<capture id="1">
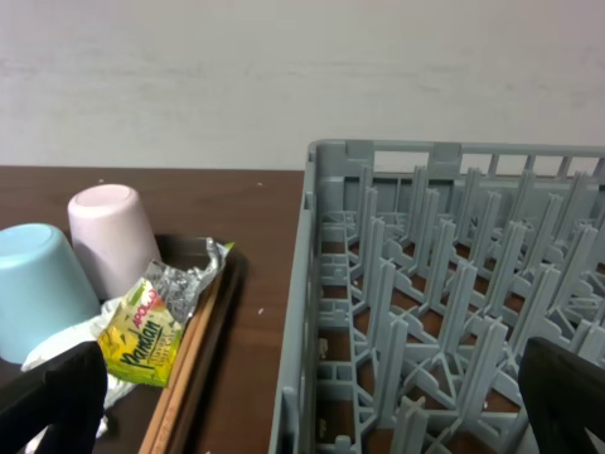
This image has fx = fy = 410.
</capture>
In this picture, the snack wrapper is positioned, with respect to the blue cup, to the right.
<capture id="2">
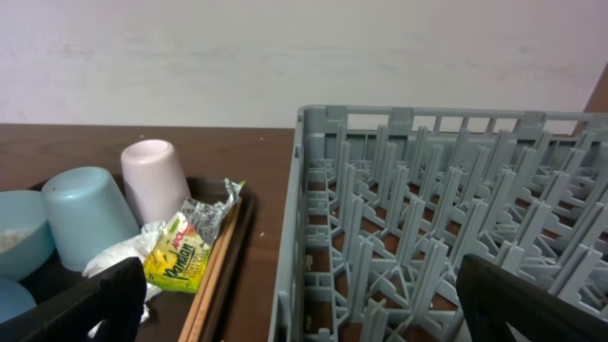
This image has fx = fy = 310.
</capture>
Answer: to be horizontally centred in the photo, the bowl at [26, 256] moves right.
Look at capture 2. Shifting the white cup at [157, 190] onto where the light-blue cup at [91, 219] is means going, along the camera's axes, 1.4 inches left, 0.9 inches down and 2.1 inches back.
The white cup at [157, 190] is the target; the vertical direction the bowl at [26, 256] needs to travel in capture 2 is up.
